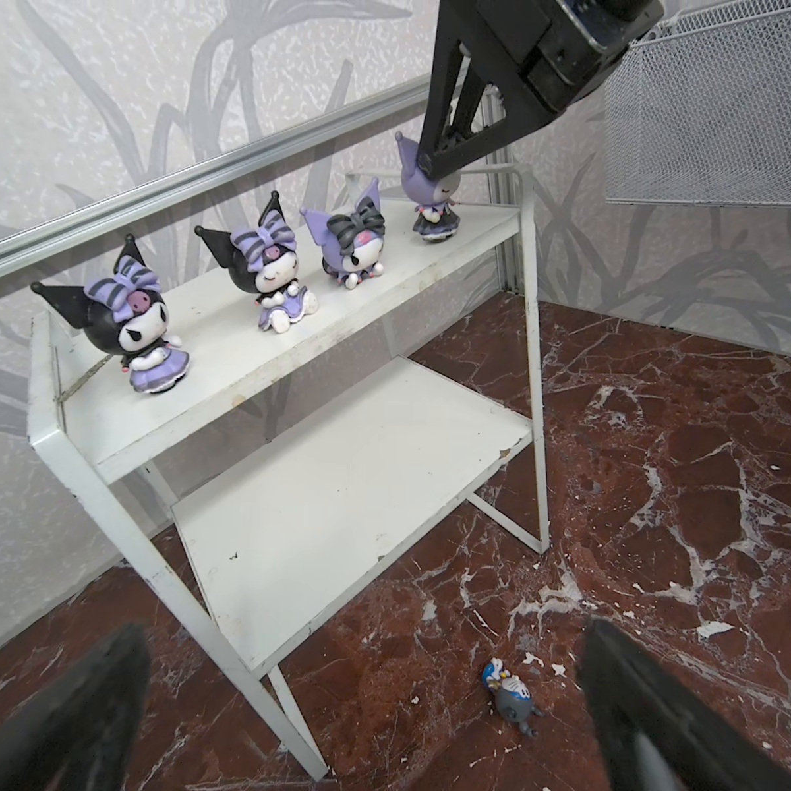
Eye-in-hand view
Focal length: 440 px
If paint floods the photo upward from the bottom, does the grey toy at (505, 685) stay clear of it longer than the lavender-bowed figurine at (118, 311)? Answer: No
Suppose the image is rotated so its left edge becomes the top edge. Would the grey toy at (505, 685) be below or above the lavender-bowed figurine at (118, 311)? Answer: Below
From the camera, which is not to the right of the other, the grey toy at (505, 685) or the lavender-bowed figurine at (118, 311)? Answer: The lavender-bowed figurine
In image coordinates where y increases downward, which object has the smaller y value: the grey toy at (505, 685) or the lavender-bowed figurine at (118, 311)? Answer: The lavender-bowed figurine
